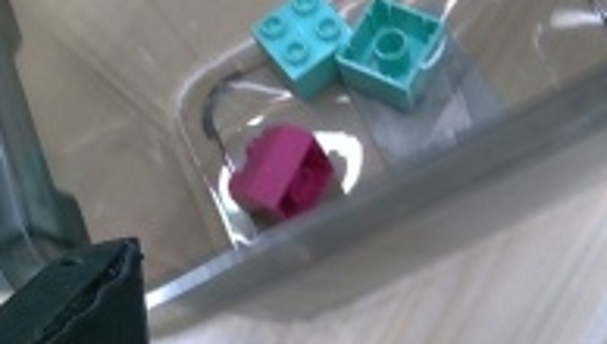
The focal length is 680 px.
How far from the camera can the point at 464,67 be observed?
28.4cm

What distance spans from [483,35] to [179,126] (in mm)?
137

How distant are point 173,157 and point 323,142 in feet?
0.210

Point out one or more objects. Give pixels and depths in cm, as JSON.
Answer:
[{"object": "magenta brick", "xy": [283, 167], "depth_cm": 25.3}]

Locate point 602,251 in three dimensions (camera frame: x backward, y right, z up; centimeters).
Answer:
(-24.7, 11.3, -3.0)

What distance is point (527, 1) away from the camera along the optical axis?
29.1 centimetres

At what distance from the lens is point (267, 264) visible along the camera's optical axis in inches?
5.50

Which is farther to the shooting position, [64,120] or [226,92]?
[226,92]

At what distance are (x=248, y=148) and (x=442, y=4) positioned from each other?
10.4 cm

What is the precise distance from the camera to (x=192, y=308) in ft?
0.462

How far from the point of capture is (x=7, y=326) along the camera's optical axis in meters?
0.073

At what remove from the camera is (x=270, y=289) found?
0.141 metres

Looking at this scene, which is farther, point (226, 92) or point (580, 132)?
point (226, 92)

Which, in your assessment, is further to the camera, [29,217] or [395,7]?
[395,7]

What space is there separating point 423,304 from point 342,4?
138 mm

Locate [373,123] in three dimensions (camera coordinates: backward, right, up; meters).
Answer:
(-0.285, 0.030, 0.020)

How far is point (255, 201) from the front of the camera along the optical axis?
25.8 cm

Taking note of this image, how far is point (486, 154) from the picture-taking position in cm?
13.7
